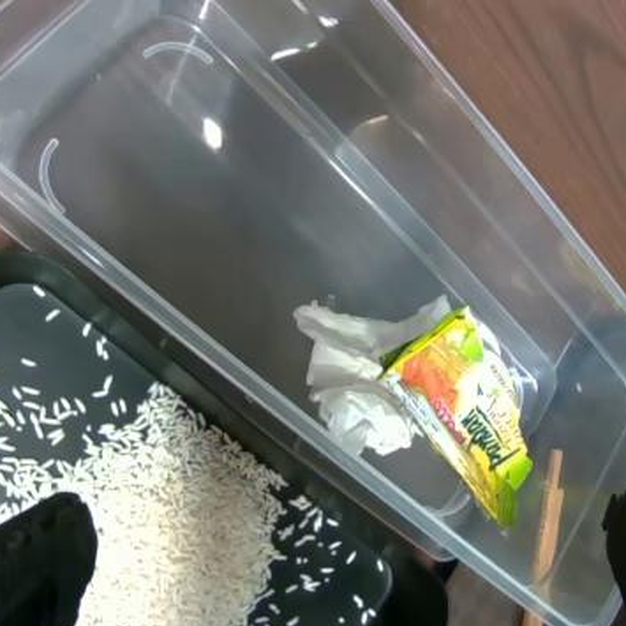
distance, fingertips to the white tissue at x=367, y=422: 17.0 cm
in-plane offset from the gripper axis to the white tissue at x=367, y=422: 1.0 cm to the right, 8.7 cm down
